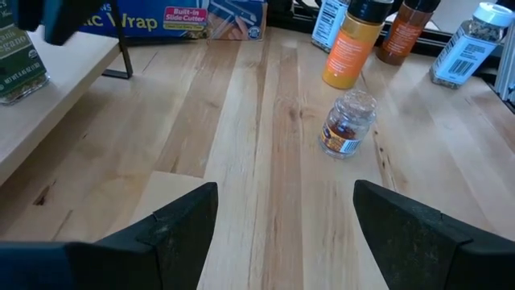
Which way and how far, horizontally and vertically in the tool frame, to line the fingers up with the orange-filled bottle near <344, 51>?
3.7 in right, 2.2 in up
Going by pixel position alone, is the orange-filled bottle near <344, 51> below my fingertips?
no
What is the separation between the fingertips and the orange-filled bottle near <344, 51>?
10.5 in
